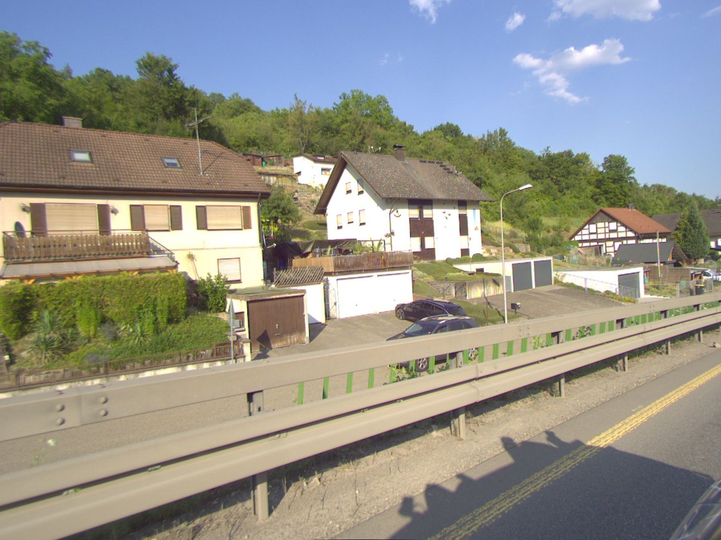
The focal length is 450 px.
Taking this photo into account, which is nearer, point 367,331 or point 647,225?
point 367,331

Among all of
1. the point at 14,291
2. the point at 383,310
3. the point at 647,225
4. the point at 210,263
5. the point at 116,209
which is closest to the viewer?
the point at 14,291

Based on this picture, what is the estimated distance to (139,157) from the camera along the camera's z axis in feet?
77.1

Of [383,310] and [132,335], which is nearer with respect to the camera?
[132,335]

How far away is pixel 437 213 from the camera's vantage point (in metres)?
41.6

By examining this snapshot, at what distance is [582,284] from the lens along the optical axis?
1451 inches

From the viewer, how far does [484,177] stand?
7911 cm

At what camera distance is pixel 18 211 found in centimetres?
1903

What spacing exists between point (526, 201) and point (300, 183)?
37.9 metres

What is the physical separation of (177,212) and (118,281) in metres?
5.98

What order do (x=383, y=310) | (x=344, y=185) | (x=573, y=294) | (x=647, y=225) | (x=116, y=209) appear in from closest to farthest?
(x=116, y=209) < (x=383, y=310) < (x=573, y=294) < (x=344, y=185) < (x=647, y=225)

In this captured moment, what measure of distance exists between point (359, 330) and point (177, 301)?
928cm

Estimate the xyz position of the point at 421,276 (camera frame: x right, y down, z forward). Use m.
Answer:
(4.85, 0.54, 35.31)

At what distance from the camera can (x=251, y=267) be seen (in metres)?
24.8

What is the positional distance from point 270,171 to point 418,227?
23.5 m

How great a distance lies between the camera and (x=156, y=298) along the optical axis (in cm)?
1822

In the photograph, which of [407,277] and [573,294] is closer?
[407,277]

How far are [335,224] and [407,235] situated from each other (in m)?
8.96

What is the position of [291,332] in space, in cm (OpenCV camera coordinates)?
(-316, 276, 2063)

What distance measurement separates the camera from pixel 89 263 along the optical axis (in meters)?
18.9

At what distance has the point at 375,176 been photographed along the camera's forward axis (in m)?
39.4

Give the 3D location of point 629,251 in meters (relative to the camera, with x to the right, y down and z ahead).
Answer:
(33.36, -2.24, 54.99)

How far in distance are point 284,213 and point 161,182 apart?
18193 millimetres
